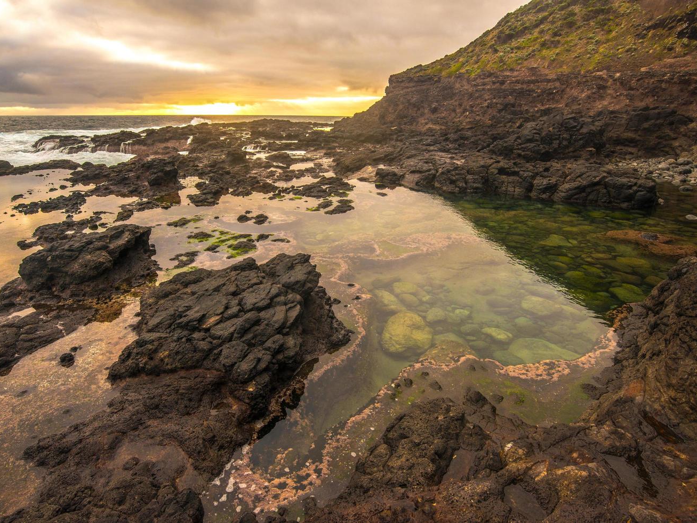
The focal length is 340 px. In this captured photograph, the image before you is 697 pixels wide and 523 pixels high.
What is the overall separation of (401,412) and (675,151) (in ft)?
186

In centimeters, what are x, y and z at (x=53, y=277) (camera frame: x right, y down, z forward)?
(-1545, 82, 1714)

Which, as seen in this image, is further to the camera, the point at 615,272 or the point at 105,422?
the point at 615,272

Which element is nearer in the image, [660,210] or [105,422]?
[105,422]

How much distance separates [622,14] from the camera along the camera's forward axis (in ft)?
217

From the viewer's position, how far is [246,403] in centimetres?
1040

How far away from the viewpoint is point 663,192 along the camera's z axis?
36.0 metres

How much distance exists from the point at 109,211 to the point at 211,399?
1129 inches

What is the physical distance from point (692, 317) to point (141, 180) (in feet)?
156

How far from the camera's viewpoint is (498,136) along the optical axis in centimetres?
5506

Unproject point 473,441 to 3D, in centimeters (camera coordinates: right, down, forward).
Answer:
(323, 466, 889)

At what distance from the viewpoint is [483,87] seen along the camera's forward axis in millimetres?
73223

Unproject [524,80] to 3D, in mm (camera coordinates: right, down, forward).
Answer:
(34733, -35805, 68043)

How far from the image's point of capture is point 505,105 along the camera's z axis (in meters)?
67.9

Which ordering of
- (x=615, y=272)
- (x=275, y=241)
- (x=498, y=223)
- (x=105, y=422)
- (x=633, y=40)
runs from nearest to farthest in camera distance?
(x=105, y=422)
(x=615, y=272)
(x=275, y=241)
(x=498, y=223)
(x=633, y=40)

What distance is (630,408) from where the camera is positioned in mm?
9044

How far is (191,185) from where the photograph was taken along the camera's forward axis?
1653 inches

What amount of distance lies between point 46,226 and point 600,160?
199ft

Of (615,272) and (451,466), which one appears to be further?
(615,272)

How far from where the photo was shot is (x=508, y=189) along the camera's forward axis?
39084 millimetres

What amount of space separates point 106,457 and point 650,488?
12091 millimetres

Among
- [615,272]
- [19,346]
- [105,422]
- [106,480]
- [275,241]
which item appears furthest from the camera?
[275,241]

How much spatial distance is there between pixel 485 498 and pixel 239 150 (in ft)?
195
